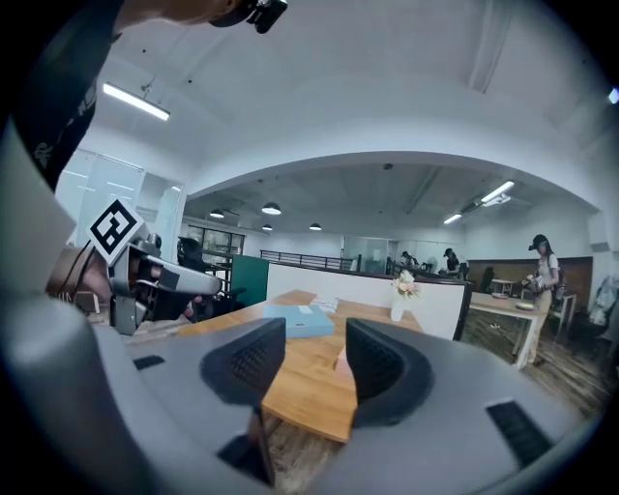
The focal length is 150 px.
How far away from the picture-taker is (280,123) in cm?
173.6

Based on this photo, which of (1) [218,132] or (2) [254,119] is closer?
(2) [254,119]

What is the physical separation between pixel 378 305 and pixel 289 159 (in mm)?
1793

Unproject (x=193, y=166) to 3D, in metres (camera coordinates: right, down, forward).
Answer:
(-2.823, -1.842, 2.551)

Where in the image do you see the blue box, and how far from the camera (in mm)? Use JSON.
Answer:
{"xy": [299, 322], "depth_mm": 591}

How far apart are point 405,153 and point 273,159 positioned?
153.2cm

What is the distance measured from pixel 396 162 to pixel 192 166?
13.116 ft

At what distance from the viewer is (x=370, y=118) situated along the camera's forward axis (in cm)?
124.9

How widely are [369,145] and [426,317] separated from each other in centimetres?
161.6

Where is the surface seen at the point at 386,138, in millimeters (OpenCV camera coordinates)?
(704, -1069, 1173)

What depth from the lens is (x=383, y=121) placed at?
3.917ft

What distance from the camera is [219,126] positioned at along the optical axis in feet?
6.834

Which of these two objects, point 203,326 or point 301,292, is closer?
point 203,326

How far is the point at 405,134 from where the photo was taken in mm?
1099

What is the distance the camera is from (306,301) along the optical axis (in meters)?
1.043

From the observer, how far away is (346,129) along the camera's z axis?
1.343 m

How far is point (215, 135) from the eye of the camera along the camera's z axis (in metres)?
2.318

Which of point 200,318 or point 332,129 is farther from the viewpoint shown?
point 332,129
